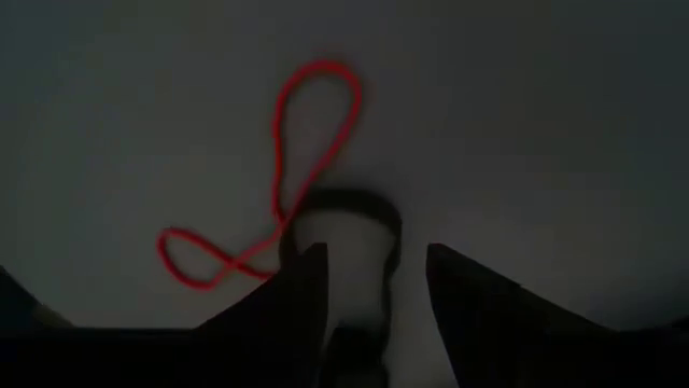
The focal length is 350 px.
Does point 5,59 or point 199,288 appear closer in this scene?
point 5,59

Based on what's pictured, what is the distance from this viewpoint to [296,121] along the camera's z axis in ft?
0.400

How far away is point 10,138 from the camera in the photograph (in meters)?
0.152

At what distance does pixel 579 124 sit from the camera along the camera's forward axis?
10.4 cm

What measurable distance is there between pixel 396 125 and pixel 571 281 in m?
0.090

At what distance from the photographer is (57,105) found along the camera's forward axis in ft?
0.455

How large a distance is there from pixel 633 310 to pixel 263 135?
0.155 m

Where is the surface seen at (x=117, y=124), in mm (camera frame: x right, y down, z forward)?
(-91, -28, 138)

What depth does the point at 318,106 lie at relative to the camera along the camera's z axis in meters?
0.118

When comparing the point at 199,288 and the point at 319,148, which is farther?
the point at 199,288

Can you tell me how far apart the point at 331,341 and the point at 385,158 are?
0.093 m

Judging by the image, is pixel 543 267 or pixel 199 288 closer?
pixel 543 267

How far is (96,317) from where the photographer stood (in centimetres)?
20.8

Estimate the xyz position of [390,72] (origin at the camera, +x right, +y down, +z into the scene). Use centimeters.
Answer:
(1.3, -3.8, 10.8)

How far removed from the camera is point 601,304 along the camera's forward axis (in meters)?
0.134

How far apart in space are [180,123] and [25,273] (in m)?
0.159

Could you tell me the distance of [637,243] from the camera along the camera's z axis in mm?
119

